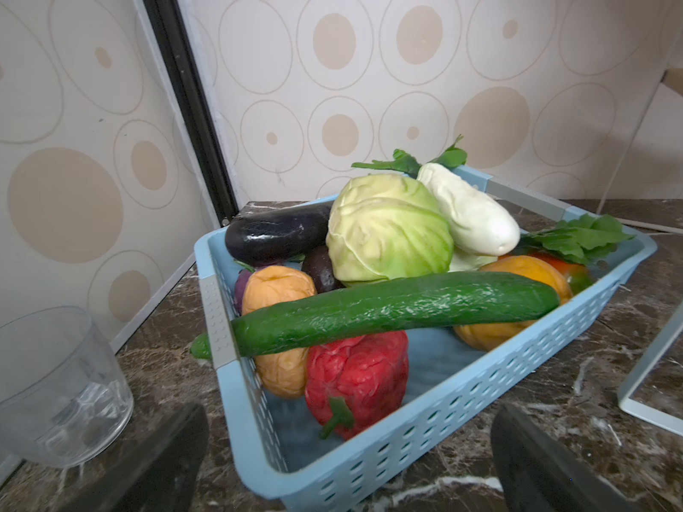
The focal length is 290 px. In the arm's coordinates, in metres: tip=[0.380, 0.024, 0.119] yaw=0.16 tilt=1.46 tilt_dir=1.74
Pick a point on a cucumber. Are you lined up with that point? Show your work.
Cucumber: at (453, 297)
Going straight down, the gripper lands at: (349, 458)
Error right in the picture ≈ 0.059 m
Error up in the picture ≈ 0.069 m
Picture right, in the arm's axes = (cos(yaw), sin(yaw)) = (cos(0.16), sin(0.16)) = (0.987, 0.159)
Picture up, in the arm's axes = (-sin(yaw), cos(yaw)) = (-0.159, 0.987)
Move = error right × picture right + error up × picture up = 0.059 × (0.987, 0.159) + 0.069 × (-0.159, 0.987) = (0.047, 0.077) m
New position = tip + move = (0.380, 0.024) + (0.047, 0.077) = (0.427, 0.101) m
Length of the move = √(0.047² + 0.077²) = 0.090 m
Lined up (within 0.02 m)? 0.090 ≥ 0.02, so no
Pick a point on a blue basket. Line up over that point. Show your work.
Blue basket: at (322, 475)
Going straight down, the gripper lands at: (349, 458)
Error right in the picture ≈ -0.010 m
Error up in the picture ≈ -0.004 m
Picture right, in the arm's axes = (cos(yaw), sin(yaw)) = (cos(0.16), sin(0.16)) = (0.987, 0.159)
Picture up, in the arm's axes = (-sin(yaw), cos(yaw)) = (-0.159, 0.987)
Move = error right × picture right + error up × picture up = -0.010 × (0.987, 0.159) + (-0.004) × (-0.159, 0.987) = (-0.009, -0.006) m
New position = tip + move = (0.380, 0.024) + (-0.009, -0.006) = (0.371, 0.018) m
Length of the move = √((-0.009)² + (-0.006)²) = 0.011 m
Lined up before the move (within 0.02 m)? 0.011 < 0.02, so yes
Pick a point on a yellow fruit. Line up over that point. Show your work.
Yellow fruit: at (481, 336)
Going straight down, the gripper lands at: (349, 458)
Error right in the picture ≈ 0.092 m
Error up in the picture ≈ 0.088 m
Picture right, in the arm's axes = (cos(yaw), sin(yaw)) = (cos(0.16), sin(0.16)) = (0.987, 0.159)
Picture up, in the arm's axes = (-sin(yaw), cos(yaw)) = (-0.159, 0.987)
Move = error right × picture right + error up × picture up = 0.092 × (0.987, 0.159) + 0.088 × (-0.159, 0.987) = (0.077, 0.101) m
New position = tip + move = (0.380, 0.024) + (0.077, 0.101) = (0.457, 0.125) m
Length of the move = √(0.077² + 0.101²) = 0.127 m
Lined up before the move (within 0.02 m)? 0.127 ≥ 0.02, so no
